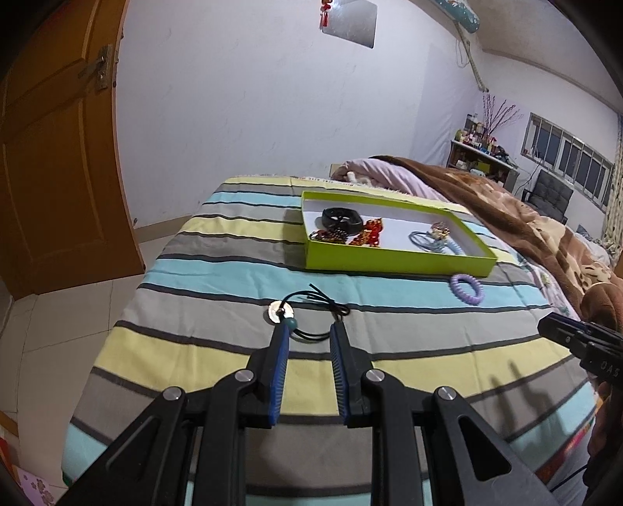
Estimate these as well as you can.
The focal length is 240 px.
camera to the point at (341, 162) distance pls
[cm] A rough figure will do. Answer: ~146 centimeters
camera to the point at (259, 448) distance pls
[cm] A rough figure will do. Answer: ~11 centimeters
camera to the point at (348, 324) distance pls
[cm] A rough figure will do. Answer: ~20 centimeters
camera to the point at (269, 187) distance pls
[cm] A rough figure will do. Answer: ~43 centimeters
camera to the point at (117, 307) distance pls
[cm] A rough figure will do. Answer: ~74 centimeters
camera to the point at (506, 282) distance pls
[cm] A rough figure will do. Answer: ~27 centimeters
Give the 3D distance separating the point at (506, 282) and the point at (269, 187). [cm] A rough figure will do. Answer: ~44 centimeters
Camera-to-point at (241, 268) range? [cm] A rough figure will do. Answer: ~24 centimeters
